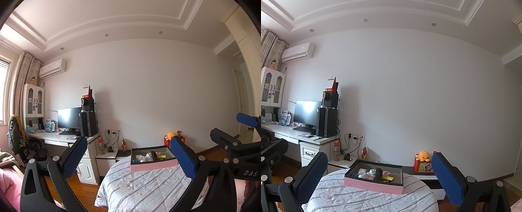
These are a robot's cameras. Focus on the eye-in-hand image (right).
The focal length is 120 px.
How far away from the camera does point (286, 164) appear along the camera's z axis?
141.8cm

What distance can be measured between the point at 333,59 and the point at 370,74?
2.351ft

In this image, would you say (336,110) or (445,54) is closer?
(336,110)

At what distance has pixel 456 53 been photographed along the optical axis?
1784 mm

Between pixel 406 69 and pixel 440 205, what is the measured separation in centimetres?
192.0

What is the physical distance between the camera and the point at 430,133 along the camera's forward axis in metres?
1.627

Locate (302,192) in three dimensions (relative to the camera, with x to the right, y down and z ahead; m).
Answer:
(-0.058, 0.057, 0.051)

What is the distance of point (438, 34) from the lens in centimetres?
182.6

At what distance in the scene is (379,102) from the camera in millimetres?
1688

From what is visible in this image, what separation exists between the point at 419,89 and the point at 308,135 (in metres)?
1.583

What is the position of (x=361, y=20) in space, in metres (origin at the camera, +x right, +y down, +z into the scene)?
(-0.437, -1.418, 1.641)

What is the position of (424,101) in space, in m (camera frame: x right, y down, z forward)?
(0.453, -0.063, 1.685)

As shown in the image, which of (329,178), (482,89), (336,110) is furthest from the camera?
(482,89)

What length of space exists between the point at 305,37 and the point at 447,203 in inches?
149.44

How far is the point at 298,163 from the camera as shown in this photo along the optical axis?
1597 millimetres

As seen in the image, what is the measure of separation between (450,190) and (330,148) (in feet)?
5.120

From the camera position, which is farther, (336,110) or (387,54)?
(387,54)

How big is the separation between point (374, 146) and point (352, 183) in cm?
116.0

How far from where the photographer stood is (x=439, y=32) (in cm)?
178.6

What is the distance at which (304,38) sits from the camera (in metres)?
1.890

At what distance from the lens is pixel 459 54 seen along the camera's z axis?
1.780m

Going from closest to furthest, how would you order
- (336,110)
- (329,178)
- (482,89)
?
(329,178) → (336,110) → (482,89)
